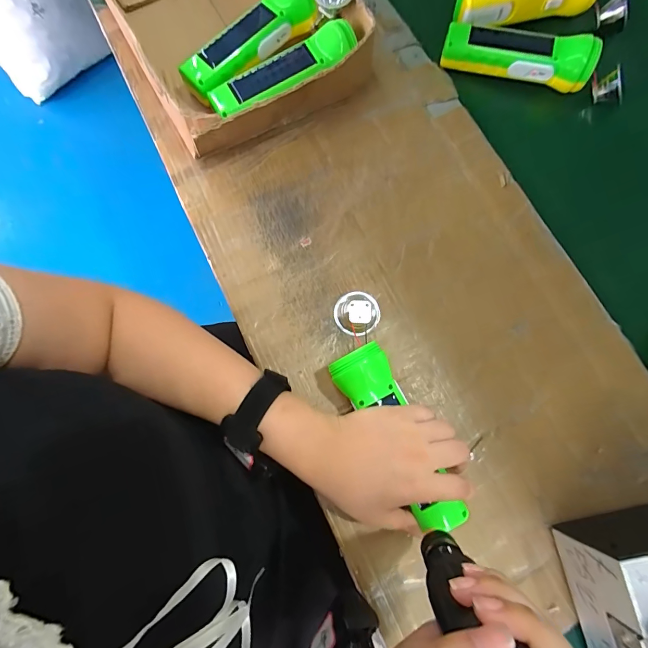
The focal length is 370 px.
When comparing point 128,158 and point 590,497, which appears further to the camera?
point 128,158

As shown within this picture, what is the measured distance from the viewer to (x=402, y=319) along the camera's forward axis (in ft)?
1.209

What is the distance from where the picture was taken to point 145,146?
1.405 meters

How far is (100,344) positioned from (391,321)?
0.853 feet

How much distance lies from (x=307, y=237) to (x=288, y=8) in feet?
0.806

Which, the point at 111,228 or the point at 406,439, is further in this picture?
the point at 111,228

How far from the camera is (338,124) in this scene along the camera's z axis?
1.378ft

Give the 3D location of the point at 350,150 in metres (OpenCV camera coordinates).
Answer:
(0.030, -0.195, 0.411)

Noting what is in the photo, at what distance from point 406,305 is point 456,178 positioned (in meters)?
0.159

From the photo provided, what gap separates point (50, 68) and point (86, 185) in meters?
0.433

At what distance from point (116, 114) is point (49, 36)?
0.248m

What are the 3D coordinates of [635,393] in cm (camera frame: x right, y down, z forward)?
(29.9, 6.6, 35.1)

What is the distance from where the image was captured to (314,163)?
0.408 meters

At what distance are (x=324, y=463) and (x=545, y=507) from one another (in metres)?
0.210

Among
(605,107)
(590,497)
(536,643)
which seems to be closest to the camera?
(536,643)

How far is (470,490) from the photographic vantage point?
28.4 centimetres

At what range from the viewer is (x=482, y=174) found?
406 mm

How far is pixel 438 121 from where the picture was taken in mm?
420

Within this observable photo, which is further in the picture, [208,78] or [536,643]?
[208,78]

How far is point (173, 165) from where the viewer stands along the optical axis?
401 mm

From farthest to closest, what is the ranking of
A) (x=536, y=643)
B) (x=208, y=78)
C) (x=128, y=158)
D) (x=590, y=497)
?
(x=128, y=158) > (x=208, y=78) > (x=590, y=497) > (x=536, y=643)

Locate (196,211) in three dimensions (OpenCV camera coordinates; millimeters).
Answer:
(-136, -120, 389)

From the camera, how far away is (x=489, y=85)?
1.492 ft
